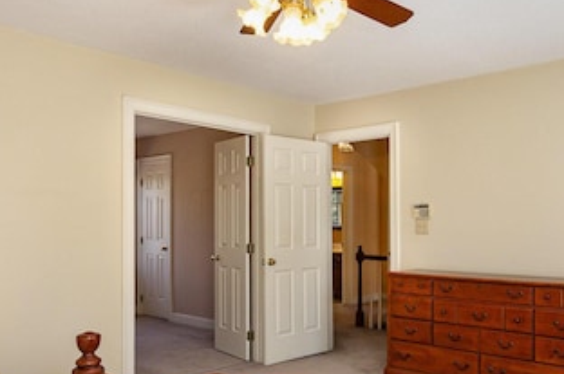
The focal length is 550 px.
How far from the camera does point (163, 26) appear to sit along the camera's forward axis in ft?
11.3

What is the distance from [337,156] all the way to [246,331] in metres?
3.44

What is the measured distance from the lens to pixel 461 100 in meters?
4.36

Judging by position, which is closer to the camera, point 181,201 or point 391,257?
point 391,257

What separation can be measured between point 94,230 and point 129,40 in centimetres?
128

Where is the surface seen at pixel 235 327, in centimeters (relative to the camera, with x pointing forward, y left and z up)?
(511, 42, -133)

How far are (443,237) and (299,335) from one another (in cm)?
163

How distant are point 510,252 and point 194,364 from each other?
2860 mm

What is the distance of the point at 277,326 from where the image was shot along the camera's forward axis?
4848 mm

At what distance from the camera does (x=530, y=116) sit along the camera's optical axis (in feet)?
12.9

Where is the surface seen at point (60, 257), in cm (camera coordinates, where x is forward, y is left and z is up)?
(370, 142, -47)

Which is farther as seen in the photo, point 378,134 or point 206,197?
point 206,197

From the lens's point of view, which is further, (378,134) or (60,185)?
(378,134)

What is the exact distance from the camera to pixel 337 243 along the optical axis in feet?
27.8

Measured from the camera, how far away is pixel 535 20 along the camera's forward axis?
3.13 metres

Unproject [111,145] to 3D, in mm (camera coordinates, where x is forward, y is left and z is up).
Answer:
(3974, 1167, 273)

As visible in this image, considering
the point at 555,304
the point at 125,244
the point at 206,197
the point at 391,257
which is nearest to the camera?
the point at 555,304

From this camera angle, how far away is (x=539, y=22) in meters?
3.15

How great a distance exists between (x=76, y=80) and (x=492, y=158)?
303 centimetres

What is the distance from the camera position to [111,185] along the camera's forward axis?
3.96 m

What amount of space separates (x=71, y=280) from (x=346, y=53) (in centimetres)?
239

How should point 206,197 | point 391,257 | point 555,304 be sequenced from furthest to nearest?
point 206,197 > point 391,257 > point 555,304

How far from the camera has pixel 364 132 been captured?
5.02 metres
